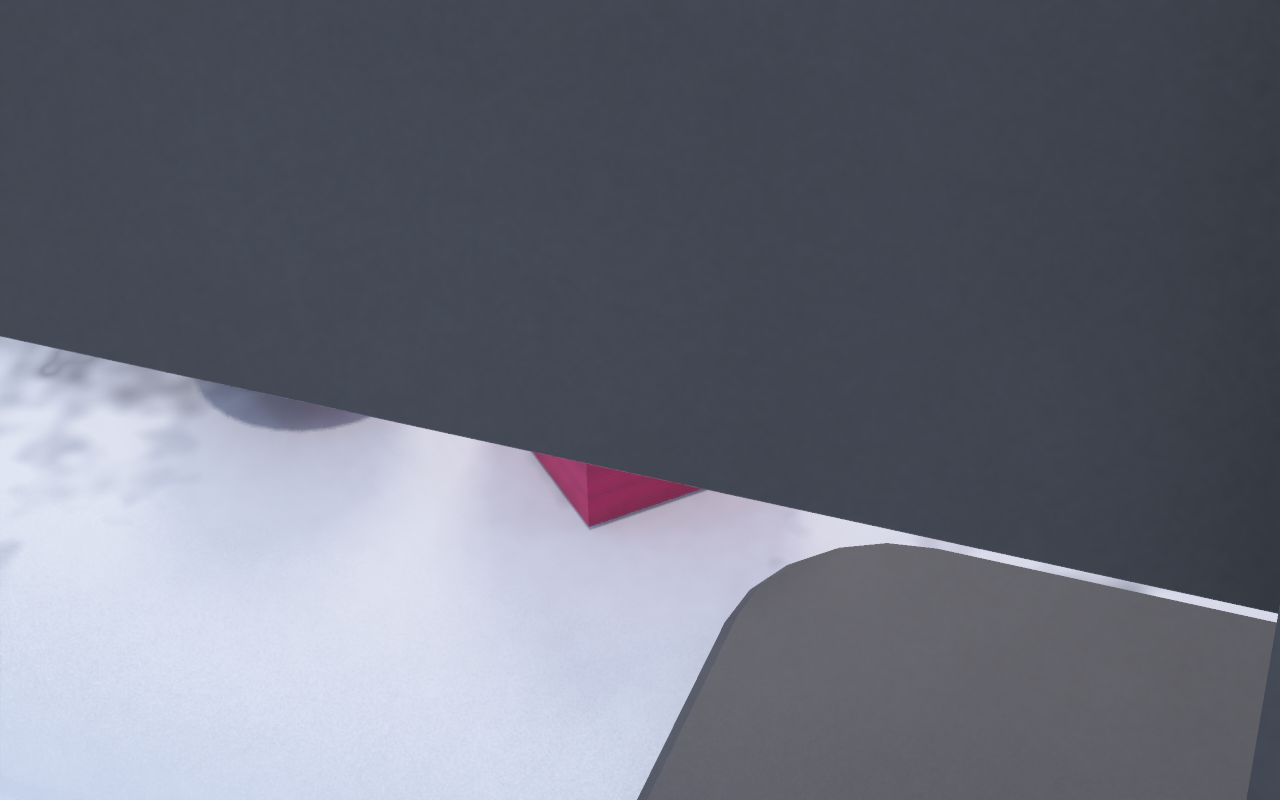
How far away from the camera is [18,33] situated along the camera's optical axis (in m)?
0.285

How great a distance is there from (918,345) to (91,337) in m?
0.100

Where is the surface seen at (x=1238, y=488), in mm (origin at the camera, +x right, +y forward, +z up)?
(59, 265, -9)

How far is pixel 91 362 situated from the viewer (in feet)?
1.504

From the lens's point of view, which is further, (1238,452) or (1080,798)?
(1080,798)

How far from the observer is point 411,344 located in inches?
11.51

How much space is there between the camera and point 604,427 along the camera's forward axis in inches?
11.40

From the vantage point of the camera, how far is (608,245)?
0.900 ft

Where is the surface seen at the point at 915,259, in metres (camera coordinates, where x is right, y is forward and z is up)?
(0.027, 0.262, 0.014)

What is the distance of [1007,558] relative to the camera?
0.414 meters

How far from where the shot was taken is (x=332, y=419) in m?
0.445

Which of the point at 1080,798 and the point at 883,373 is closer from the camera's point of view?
the point at 883,373

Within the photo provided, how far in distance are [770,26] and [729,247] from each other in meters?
0.027

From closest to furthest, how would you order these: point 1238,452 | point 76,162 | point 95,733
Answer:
point 1238,452 < point 76,162 < point 95,733

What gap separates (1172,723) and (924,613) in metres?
0.040

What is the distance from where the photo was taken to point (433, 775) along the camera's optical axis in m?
0.380

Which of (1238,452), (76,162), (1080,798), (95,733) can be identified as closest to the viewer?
(1238,452)

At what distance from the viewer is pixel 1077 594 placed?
0.392 m

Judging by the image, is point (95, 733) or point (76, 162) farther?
point (95, 733)

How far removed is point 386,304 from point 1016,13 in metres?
0.082

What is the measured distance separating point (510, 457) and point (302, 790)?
78mm

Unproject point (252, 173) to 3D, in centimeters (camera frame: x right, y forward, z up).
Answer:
(-4.1, 28.6, 2.4)

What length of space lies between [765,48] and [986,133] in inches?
0.88
